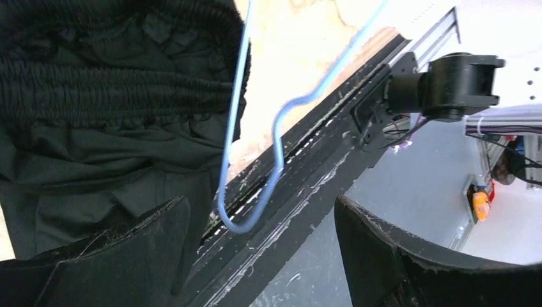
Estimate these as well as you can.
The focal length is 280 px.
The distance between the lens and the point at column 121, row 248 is 8.2 centimeters.
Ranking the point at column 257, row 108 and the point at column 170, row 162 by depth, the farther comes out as the point at column 257, row 108.
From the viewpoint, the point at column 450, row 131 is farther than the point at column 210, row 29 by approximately 38.7 centimeters.
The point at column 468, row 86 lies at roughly 34.8 centimeters from the camera.
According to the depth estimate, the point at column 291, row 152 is 36.9 centimeters from the camera.
